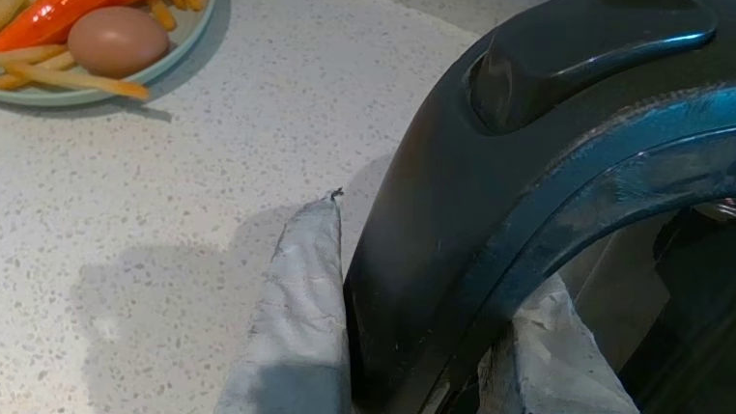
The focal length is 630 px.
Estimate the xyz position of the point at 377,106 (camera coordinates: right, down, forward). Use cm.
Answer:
(0.6, -6.8, 43.9)

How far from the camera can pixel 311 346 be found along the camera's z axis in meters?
0.092

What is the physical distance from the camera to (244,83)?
43.2 cm

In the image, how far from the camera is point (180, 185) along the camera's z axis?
38.2 cm

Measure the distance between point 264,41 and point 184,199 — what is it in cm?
14.2

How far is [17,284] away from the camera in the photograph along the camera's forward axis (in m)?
0.333

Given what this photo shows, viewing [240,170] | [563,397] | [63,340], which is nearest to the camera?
[563,397]

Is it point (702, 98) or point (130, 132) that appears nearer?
point (702, 98)

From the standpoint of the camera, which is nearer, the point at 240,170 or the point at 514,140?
the point at 514,140

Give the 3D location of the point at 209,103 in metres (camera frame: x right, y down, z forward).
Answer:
(-0.105, -0.067, 0.418)

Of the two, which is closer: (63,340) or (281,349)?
(281,349)

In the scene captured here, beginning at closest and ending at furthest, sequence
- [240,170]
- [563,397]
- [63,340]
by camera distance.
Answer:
[563,397] → [63,340] → [240,170]

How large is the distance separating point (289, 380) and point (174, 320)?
0.883ft

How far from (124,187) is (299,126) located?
11.8cm

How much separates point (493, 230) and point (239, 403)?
0.139ft

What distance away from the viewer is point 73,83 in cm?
37.2

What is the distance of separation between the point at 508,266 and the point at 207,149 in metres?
0.334

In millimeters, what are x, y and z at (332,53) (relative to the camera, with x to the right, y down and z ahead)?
(-25, -109, 458)

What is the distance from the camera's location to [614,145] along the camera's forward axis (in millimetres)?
87

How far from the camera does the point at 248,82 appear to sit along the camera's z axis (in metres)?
0.433

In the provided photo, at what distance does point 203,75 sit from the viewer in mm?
430

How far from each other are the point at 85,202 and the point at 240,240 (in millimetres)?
94

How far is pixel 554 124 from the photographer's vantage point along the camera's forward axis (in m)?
0.090
